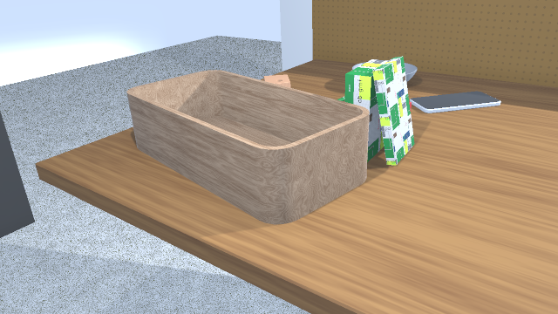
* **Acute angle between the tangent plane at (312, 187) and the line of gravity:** 0°
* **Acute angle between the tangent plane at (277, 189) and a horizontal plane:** 90°
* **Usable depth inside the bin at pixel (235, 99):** 8.5 cm
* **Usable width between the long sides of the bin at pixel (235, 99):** 16.5 cm
